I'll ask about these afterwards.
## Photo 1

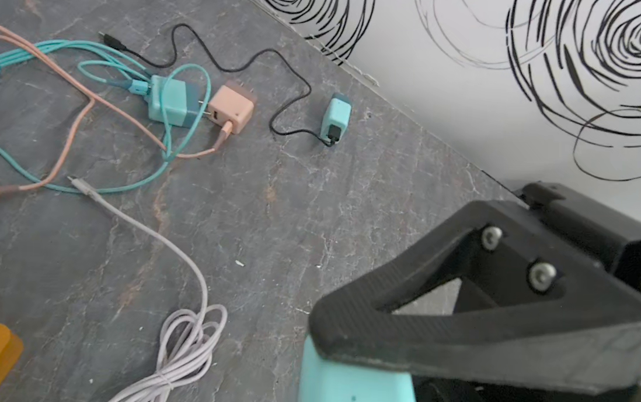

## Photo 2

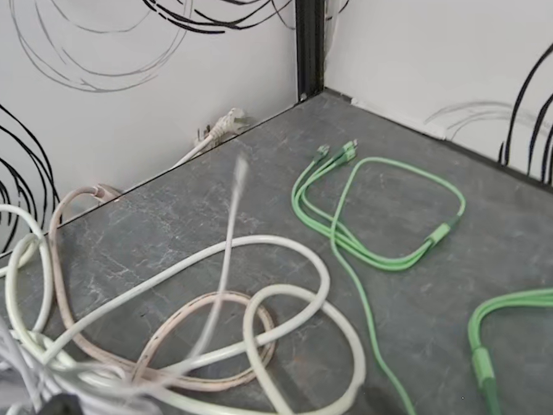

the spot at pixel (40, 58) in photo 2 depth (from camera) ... 15.4in
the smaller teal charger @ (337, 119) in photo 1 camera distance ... 18.9in
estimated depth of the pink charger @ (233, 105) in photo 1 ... 17.9in
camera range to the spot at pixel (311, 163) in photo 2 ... 18.7in
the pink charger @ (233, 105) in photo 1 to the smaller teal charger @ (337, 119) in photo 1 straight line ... 4.8in
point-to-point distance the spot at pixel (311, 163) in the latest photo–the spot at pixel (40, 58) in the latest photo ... 12.2in
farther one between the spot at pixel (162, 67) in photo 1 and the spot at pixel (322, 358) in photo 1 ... The spot at pixel (162, 67) in photo 1
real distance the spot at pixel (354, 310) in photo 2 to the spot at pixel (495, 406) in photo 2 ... 3.9in
